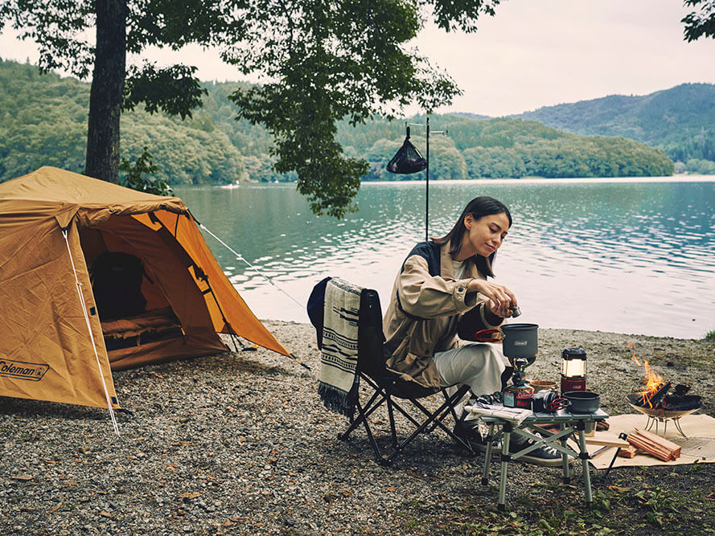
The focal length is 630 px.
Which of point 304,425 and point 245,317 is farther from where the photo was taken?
point 245,317

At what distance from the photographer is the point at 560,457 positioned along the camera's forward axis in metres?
3.39

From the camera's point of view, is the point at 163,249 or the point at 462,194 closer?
the point at 163,249

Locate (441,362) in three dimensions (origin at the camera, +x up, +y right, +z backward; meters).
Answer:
(-0.52, 0.46, -3.44)

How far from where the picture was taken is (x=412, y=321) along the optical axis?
3527mm

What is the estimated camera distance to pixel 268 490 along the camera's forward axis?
3248mm

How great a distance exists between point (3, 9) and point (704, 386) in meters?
10.5

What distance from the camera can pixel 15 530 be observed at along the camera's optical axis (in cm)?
276

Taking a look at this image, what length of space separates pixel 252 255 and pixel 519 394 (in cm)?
2078

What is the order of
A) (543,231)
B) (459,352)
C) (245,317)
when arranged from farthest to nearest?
(543,231)
(245,317)
(459,352)

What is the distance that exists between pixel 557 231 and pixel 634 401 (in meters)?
29.1

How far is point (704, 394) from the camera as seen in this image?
200 inches

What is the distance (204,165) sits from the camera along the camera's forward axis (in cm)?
5898

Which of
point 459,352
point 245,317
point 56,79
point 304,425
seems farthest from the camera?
point 56,79

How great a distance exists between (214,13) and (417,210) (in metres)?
39.3

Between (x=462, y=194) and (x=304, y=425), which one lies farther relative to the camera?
(x=462, y=194)

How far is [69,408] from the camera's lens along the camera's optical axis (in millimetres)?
4447

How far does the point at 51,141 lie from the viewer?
156 ft

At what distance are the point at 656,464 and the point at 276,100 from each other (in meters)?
7.13

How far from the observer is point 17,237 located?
15.2ft

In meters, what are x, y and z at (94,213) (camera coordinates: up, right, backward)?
(0.41, -1.97, -4.74)

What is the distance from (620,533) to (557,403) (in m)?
0.60

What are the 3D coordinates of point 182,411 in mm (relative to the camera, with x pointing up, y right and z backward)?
(-1024, -1254, -4516)
